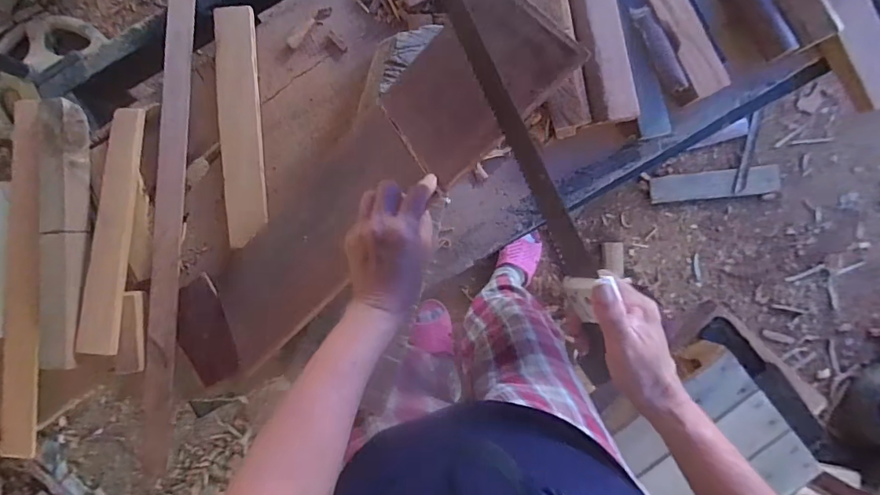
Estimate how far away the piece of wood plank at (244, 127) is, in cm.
61.7
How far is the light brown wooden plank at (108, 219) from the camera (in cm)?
61.5
